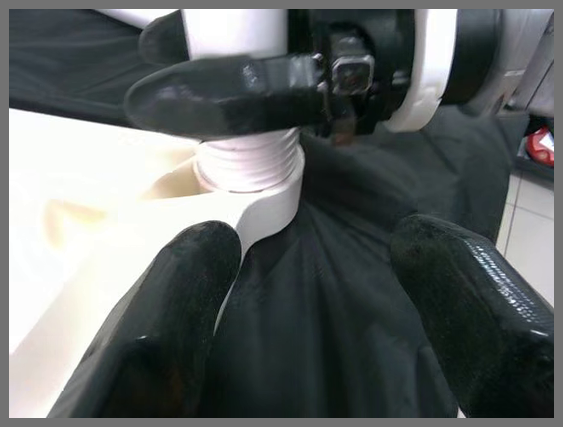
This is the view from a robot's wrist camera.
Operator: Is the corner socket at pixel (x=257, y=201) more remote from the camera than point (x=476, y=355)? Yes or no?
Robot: yes
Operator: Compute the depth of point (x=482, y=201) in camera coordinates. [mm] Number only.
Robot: 206
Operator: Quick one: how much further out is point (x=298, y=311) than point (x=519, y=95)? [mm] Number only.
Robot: 24
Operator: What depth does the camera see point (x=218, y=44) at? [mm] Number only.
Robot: 101
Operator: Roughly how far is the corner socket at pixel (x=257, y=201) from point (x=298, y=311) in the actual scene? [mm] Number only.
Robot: 49
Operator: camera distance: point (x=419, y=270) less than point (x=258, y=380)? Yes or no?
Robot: yes
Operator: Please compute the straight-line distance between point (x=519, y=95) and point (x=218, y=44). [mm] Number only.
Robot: 101
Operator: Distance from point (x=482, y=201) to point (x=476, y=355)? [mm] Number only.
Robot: 168
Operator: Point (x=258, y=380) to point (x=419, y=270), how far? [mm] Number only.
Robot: 76
